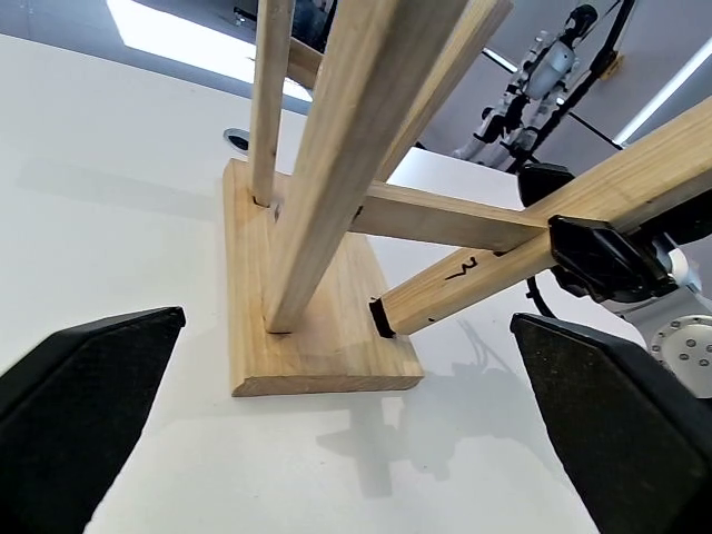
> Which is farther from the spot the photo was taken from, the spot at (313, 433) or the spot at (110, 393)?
spot at (313, 433)
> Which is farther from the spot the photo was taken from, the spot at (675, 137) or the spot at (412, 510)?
spot at (412, 510)
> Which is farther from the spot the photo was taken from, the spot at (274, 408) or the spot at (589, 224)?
spot at (274, 408)
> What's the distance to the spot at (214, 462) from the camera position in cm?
17.8
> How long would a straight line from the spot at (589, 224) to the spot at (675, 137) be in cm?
6.0
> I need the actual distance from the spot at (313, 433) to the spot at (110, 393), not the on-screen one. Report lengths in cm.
16.1
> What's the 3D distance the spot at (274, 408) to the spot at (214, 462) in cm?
4.4
